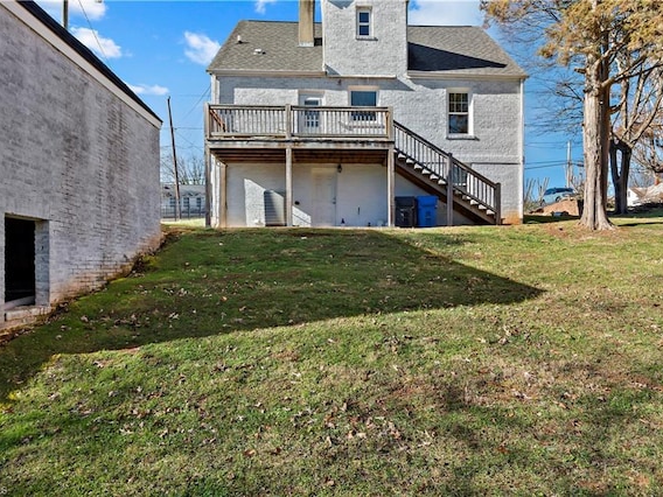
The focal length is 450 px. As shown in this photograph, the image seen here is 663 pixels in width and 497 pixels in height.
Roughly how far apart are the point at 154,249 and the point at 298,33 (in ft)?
37.7

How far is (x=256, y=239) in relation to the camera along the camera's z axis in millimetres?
11297

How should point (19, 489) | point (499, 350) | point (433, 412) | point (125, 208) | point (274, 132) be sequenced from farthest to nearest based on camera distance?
point (274, 132)
point (125, 208)
point (499, 350)
point (433, 412)
point (19, 489)

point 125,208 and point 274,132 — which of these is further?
point 274,132

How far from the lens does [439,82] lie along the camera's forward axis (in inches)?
637

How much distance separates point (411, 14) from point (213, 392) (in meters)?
17.3

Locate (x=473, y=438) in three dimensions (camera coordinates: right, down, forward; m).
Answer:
(1.15, 1.54, 3.66)

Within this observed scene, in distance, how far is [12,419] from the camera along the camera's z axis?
3923mm

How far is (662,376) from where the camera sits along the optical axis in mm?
4551

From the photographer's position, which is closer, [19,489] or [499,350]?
[19,489]

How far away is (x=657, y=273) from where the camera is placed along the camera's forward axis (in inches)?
317

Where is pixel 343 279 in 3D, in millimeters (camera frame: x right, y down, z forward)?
(215, 546, 7957)

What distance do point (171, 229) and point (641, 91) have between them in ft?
65.6

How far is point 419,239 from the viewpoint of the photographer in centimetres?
1128

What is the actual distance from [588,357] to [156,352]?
15.9 feet

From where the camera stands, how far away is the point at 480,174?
1525 cm

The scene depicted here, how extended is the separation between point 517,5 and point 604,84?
325cm

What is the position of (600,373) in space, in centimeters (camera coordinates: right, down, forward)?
(276, 129, 462)

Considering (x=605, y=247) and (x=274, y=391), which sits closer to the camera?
(x=274, y=391)

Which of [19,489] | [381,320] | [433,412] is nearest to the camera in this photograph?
[19,489]

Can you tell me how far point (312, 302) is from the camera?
6801 mm

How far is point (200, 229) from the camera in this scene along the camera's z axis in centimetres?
1308

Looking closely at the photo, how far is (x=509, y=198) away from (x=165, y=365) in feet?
47.4
